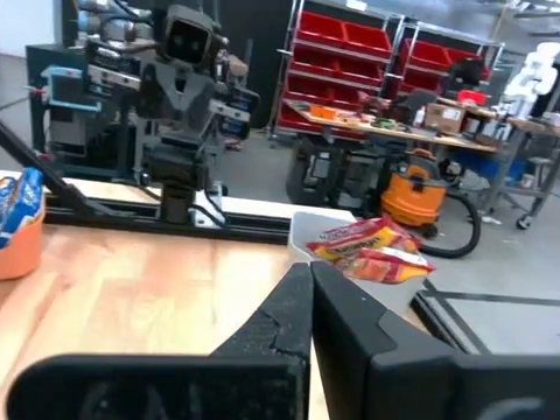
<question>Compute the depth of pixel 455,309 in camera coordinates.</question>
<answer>It's about 2.16 m away.</answer>
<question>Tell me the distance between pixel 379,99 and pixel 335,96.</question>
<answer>I'd say 1.16 m.</answer>
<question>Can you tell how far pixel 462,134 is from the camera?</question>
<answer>I'd say 3.53 m.</answer>
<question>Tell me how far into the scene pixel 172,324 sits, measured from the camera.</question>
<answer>0.44 m, roughly.</answer>
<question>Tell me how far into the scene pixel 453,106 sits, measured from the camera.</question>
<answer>That's 3.42 m.</answer>
